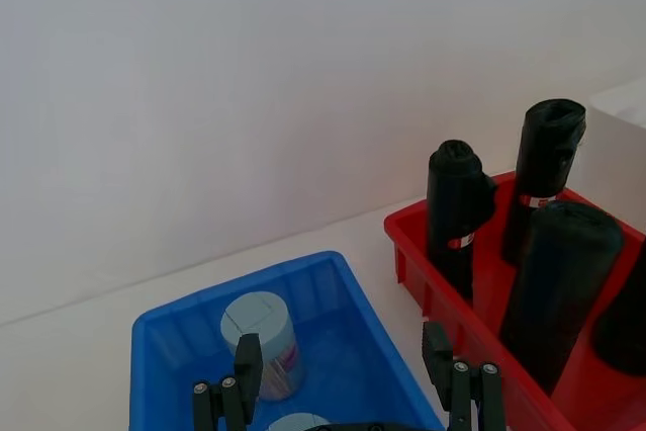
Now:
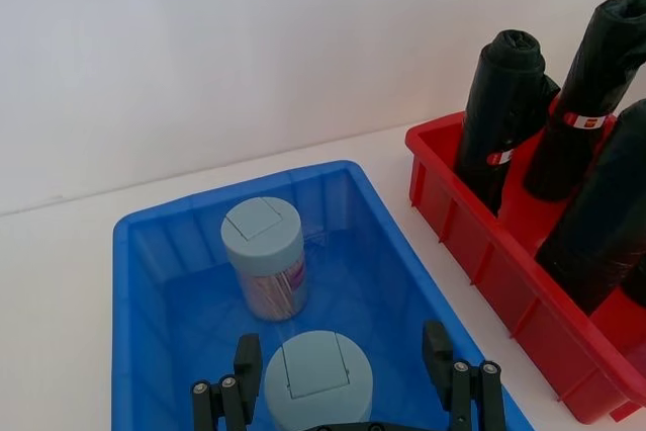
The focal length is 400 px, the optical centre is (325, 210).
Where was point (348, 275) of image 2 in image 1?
[340, 354]
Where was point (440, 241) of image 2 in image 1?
[423, 315]
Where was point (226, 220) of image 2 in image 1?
[226, 314]
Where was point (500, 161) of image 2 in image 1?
[462, 245]
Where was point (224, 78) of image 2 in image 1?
[226, 183]
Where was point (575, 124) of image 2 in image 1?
[530, 204]
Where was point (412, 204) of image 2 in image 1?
[399, 281]
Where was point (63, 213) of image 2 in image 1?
[90, 308]
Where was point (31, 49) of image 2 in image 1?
[69, 177]
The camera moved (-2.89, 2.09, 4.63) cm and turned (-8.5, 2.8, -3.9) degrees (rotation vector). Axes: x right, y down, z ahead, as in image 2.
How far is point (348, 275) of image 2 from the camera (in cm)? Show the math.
Same point in image 1: (340, 354)
Lens distortion: small
With the camera's turn undone = (340, 354) rotated by (8.5, -2.8, 3.9) degrees = (313, 290)
Shift in x = 313 - 348 = -35 px
Pixels from centre = 313 - 325 = -12 px
Depth = (focal length * move right - pixels from centre * move ahead) / shift = (400 * (-2.89) - (-12) * 4.63) / (-35) = (-1156 - (-55.56)) / (-35) = -1100.44 / (-35) = 31.4 cm
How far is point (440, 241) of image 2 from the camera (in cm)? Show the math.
Same point in image 1: (423, 315)
Lens distortion: small
With the camera's turn undone = (423, 315) rotated by (8.5, -2.8, 3.9) degrees = (395, 258)
Shift in x = 395 - 440 = -45 px
Pixels from centre = 395 - 325 = 70 px
Depth = (focal length * move right - pixels from centre * move ahead) / shift = (400 * (-2.89) - 70 * 4.63) / (-45) = (-1156 - 324.1) / (-45) = -1480.1 / (-45) = 32.9 cm
